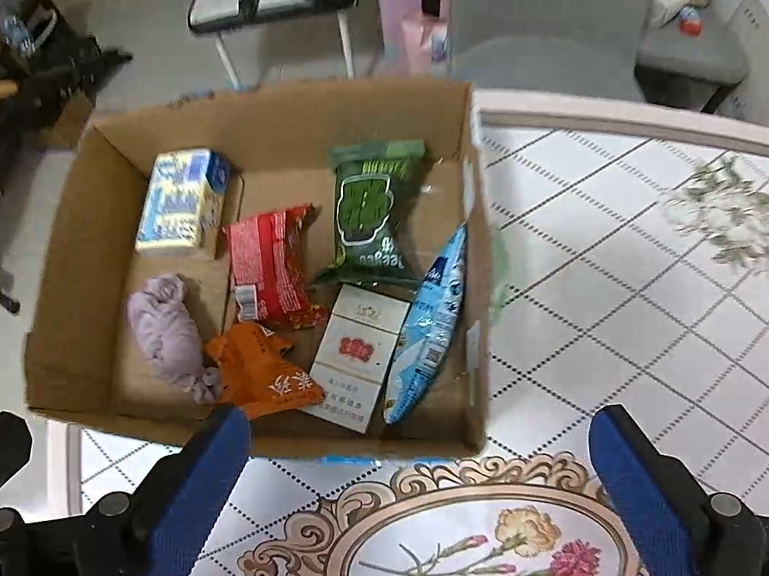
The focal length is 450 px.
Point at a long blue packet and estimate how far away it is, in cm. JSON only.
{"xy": [427, 334], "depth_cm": 32.4}
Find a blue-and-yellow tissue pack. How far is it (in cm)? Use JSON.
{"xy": [186, 188], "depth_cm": 34.3}
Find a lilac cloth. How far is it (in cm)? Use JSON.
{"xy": [165, 334], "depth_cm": 31.2}
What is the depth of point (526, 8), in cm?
72.6
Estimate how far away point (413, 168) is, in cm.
36.3
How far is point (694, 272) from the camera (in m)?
0.366
